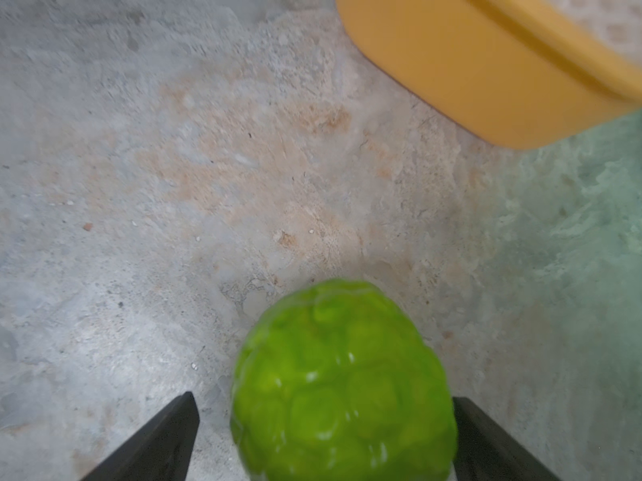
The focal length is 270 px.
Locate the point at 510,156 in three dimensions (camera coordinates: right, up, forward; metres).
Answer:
(0.107, 0.044, 0.155)

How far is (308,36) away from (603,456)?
0.869ft

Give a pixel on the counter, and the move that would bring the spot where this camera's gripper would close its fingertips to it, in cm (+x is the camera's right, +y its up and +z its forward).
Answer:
(114, 209), offset (-9.4, 6.9, 3.1)

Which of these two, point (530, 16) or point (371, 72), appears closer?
point (530, 16)

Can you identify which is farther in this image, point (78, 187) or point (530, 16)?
point (78, 187)

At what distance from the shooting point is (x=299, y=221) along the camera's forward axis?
13.4 cm

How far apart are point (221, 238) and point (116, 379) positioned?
0.238 feet

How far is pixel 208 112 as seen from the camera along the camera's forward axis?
5.27 inches

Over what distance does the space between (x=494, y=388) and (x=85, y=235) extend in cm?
21.1

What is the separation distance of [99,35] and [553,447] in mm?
299

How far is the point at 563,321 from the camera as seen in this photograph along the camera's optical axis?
148 millimetres

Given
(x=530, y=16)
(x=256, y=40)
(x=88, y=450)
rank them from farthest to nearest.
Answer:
(x=256, y=40) > (x=88, y=450) > (x=530, y=16)

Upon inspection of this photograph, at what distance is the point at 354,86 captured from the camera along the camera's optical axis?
0.146 m

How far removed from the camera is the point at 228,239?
0.422ft

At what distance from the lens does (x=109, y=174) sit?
125 millimetres

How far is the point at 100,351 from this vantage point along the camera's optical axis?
4.55 inches

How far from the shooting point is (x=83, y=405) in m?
0.112

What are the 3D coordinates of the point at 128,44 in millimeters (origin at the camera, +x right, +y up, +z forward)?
(-91, 86, 132)
